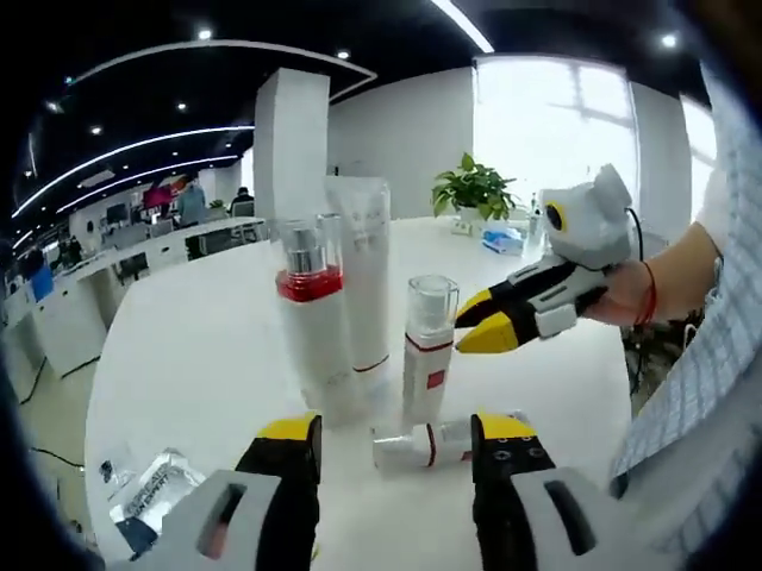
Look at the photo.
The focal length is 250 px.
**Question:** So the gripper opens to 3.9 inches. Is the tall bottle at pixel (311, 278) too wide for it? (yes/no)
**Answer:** No

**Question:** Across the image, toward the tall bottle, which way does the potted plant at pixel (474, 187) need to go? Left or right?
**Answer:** left

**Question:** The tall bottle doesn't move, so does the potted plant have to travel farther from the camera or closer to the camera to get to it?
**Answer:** closer

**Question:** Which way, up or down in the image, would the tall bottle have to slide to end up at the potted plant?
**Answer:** up

